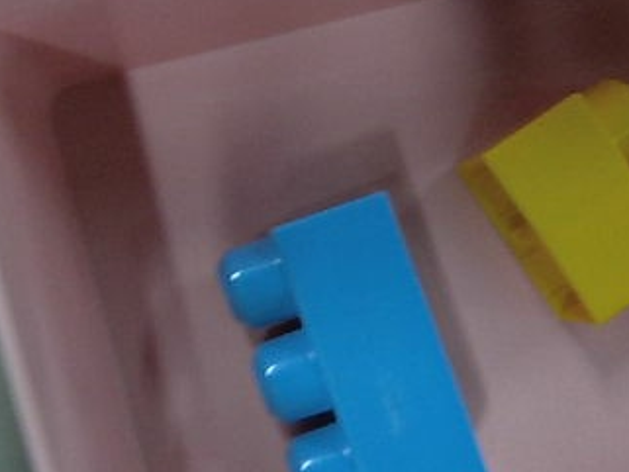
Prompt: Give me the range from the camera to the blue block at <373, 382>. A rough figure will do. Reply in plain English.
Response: Close to 0.28 m.

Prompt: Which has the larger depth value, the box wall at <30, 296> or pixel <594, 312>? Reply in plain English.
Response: Looks like pixel <594, 312>.

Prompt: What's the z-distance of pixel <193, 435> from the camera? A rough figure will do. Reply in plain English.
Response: Depth: 0.31 m.

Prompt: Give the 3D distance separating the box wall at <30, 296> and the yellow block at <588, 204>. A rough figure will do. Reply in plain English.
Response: 0.17 m

